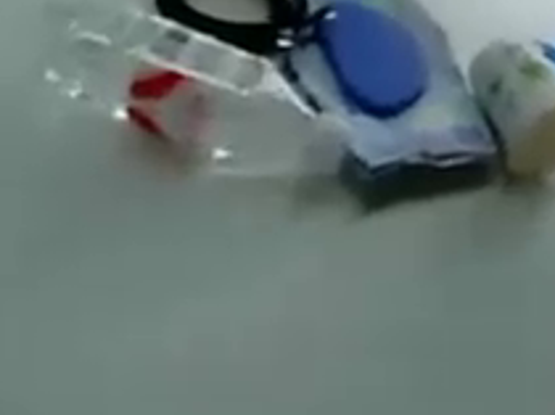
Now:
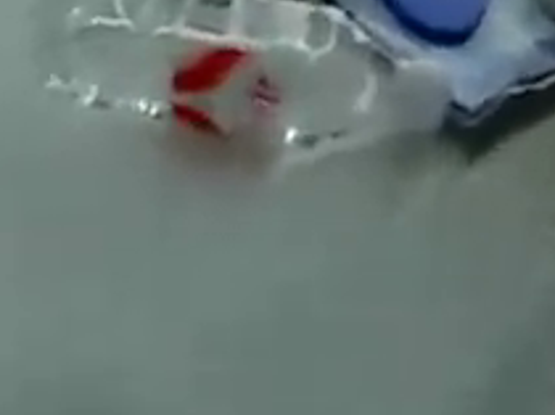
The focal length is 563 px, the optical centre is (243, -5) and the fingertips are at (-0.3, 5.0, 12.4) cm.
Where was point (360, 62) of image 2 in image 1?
[281, 108]
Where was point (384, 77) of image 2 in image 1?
[300, 125]
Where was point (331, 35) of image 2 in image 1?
[259, 81]
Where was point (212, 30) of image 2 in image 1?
[166, 58]
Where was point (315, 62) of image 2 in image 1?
[239, 99]
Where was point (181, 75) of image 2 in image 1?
[137, 88]
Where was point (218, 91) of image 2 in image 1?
[162, 104]
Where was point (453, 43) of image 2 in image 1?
[382, 115]
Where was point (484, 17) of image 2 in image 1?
[419, 100]
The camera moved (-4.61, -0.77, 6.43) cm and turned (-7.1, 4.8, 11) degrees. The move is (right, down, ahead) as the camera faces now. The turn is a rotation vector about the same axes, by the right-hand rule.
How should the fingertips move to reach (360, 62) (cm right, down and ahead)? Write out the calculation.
In image 1: (281, 108)
Lens distortion: small
Corrected for the turn = (281, 108) rotated by (7.1, -4.8, -11) degrees = (248, 32)
Disparity in x = 248 − 360 = -112 px
Pixels from centre = 248 − 243 = 5 px
Depth = (focal length × move right − pixels from centre × move ahead) ÷ disparity = (563 × (-4.61) − 5 × 6.43) ÷ (-112) = (-2595.43 − 32.15) ÷ (-112) = -2627.58 ÷ (-112) = 23.5 cm
Right of the camera = (x − centre x) × depth ÷ focal length = (360 − 243) × 23.5 ÷ 563 = 4.9 cm
Down from the camera = (y − centre y) × depth ÷ focal length = (62 − (-5)) × 23.5 ÷ 563 = 2.8 cm
From the fingertips = (right, down, depth) − fingertips = (4.9, 2.8, 23.5) − (-0.3, 5.0, 12.4) = (5.2, -2.2, 11.1) cm
Between the fingers? no
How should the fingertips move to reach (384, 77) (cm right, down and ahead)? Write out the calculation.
In image 1: (300, 125)
Lens distortion: small
Corrected for the turn = (300, 125) rotated by (7.1, -4.8, -11) degrees = (269, 45)
Disparity in x = 269 − 384 = -115 px
Pixels from centre = 269 − 243 = 26 px
Depth = (focal length × move right − pixels from centre × move ahead) ÷ disparity = (563 × (-4.61) − 26 × 6.43) ÷ (-115) = (-2595.43 − 167.18) ÷ (-115) = -2762.61 ÷ (-115) = 24.0 cm
Right of the camera ≈ 6.2 cm
Down from the camera ≈ 3.6 cm
From the fingertips = (right, down, depth) − fingertips = (6.2, 3.6, 24.0) − (-0.3, 5.0, 12.4) = (6.5, -1.4, 11.6) cm
Between the fingers? no
